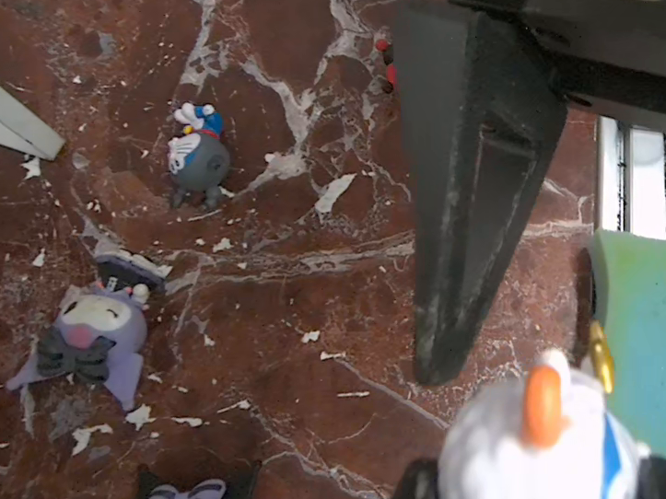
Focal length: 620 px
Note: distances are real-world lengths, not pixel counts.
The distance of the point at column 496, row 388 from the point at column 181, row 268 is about 30 centimeters.
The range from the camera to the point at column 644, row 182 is 34 centimeters.
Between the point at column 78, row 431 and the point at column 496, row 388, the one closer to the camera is the point at column 496, row 388.
